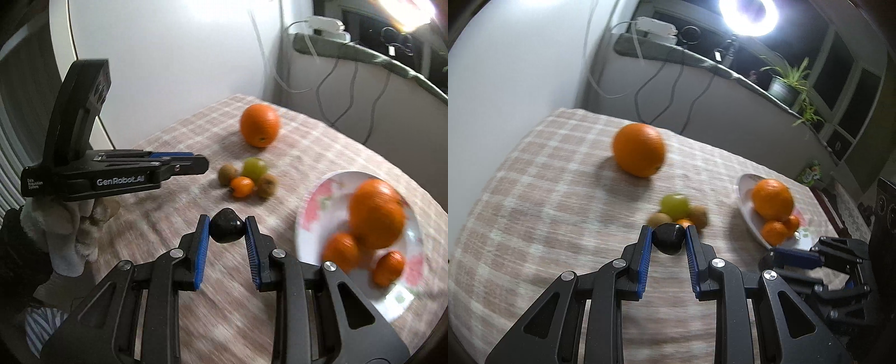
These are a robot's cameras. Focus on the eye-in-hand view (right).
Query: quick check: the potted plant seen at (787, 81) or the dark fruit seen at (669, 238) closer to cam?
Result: The dark fruit
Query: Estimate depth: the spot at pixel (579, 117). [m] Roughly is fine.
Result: 0.28 m
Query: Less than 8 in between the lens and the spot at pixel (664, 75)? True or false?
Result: False
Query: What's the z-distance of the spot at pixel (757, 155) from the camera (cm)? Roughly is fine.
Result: 74 cm
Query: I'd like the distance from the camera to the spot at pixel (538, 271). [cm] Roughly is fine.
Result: 10 cm
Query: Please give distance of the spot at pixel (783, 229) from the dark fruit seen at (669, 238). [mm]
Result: 168 mm
